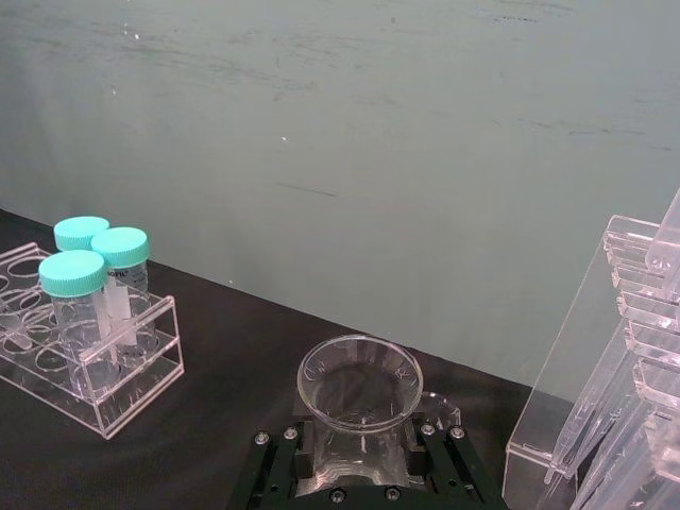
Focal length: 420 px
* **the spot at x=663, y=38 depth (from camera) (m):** 0.490
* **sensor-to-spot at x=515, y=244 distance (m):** 0.682
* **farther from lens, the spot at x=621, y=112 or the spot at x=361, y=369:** spot at x=621, y=112
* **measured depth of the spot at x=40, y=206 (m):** 1.163
